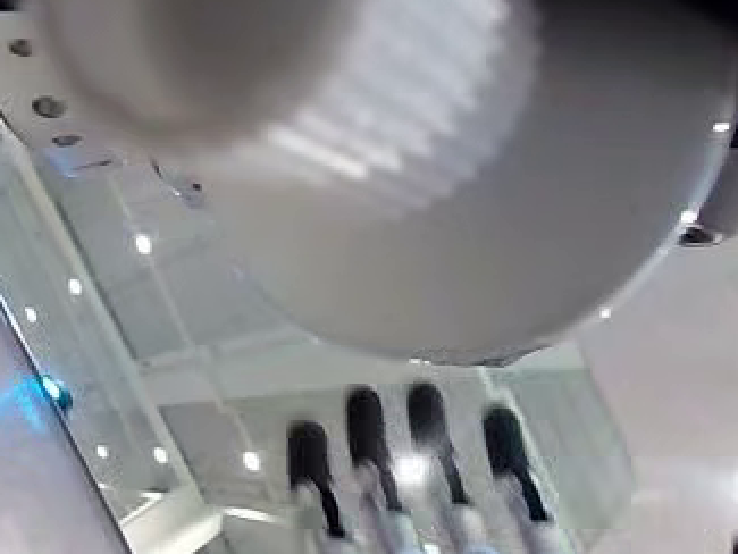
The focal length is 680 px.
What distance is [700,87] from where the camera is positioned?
2.56 inches

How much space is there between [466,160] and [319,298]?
2.3cm

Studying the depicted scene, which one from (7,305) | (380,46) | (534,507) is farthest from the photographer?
(7,305)

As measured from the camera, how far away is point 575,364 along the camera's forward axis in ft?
2.841

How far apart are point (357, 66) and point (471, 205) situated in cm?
2.0

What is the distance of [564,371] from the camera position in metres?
0.852

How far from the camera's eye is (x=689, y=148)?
0.225ft

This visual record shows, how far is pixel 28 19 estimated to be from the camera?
0.236 ft

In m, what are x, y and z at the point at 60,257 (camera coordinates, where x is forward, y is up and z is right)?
(0.502, 0.015, -0.227)

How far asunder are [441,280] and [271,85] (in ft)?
0.088

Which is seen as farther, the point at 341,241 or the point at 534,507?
the point at 534,507

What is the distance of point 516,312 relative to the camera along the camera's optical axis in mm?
72

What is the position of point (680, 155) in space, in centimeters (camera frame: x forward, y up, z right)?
(6.9, 1.2, 3.1)

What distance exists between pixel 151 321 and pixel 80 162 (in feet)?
1.399

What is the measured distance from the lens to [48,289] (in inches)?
19.49

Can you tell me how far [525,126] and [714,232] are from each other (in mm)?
54

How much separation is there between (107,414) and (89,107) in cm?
47.8

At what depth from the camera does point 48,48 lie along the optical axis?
71mm

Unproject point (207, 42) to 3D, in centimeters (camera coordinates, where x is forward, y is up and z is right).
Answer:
(6.1, 2.2, -1.5)

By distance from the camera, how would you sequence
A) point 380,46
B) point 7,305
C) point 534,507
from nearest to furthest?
point 380,46
point 534,507
point 7,305

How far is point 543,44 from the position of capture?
6.1cm

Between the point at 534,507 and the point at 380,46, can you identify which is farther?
the point at 534,507

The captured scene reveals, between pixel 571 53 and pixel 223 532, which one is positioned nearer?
pixel 571 53
